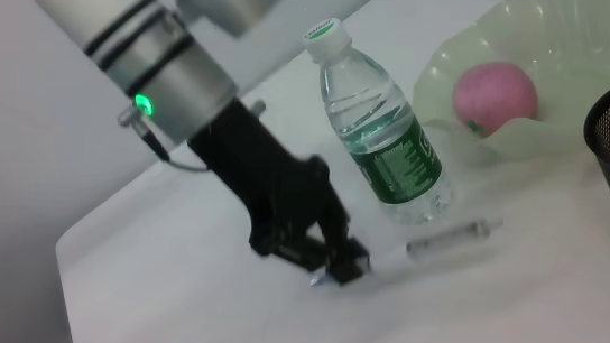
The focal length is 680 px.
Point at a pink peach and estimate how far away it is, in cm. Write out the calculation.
Location: (495, 96)
Opposite edges: (454, 111), (532, 81)
Size in pixels = √((532 - 454)² + (111 - 81)²) = 84 px
True size ≈ 6.6 cm
Depth = focal length × true size / size in pixels = 680 × 6.6 / 84 = 53.4 cm
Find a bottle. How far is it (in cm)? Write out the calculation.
Location: (378, 129)
Opposite edges: (315, 26), (434, 216)
Size in pixels = √((434 - 315)² + (216 - 26)²) = 224 px
True size ≈ 18.1 cm
Depth = focal length × true size / size in pixels = 680 × 18.1 / 224 = 54.9 cm
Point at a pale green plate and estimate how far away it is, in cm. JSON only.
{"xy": [557, 54], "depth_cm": 63.1}
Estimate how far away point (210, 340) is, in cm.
56.6
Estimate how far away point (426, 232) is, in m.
0.535
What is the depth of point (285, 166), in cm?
45.1
